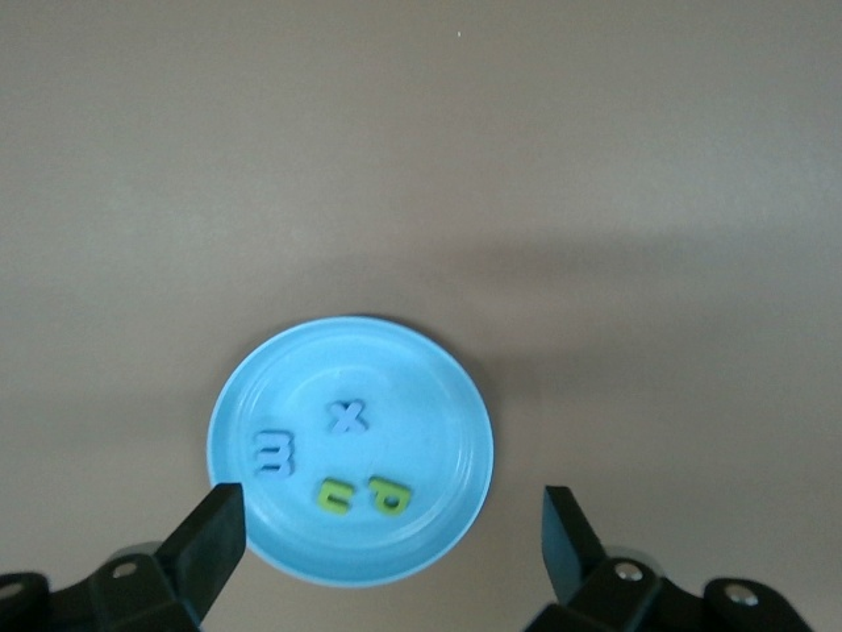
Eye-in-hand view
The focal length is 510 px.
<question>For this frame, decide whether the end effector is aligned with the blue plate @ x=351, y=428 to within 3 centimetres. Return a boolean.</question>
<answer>false</answer>
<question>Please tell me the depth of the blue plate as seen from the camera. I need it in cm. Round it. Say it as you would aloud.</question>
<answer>thirty-seven centimetres</answer>
